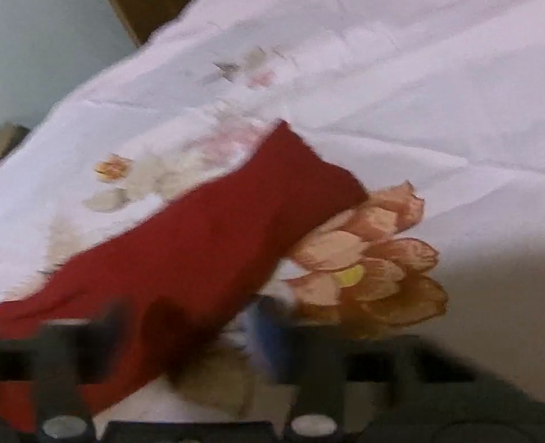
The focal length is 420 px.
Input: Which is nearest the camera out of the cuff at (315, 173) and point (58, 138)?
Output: The closer one is the cuff at (315, 173).
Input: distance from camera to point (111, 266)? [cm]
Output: That's 20.8 centimetres.
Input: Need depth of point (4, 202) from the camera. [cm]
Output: 35.8 centimetres from the camera.
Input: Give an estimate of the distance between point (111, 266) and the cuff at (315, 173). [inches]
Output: Around 4.5 inches, point to point.
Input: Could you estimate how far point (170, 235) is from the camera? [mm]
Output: Close to 208 millimetres.
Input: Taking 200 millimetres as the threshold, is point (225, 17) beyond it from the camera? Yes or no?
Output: Yes.
